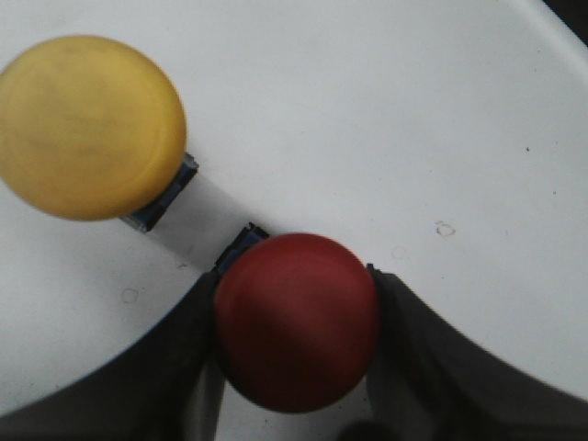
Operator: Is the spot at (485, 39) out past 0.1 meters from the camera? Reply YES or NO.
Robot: YES
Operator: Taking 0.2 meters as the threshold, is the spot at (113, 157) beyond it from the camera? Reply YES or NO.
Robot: NO
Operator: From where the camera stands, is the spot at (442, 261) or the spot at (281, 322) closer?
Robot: spot at (281, 322)
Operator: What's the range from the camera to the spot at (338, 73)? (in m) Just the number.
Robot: 0.186
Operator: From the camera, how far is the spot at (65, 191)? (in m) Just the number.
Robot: 0.089
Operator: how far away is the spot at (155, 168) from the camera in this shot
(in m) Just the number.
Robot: 0.093
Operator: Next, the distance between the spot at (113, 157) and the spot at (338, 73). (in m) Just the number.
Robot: 0.118
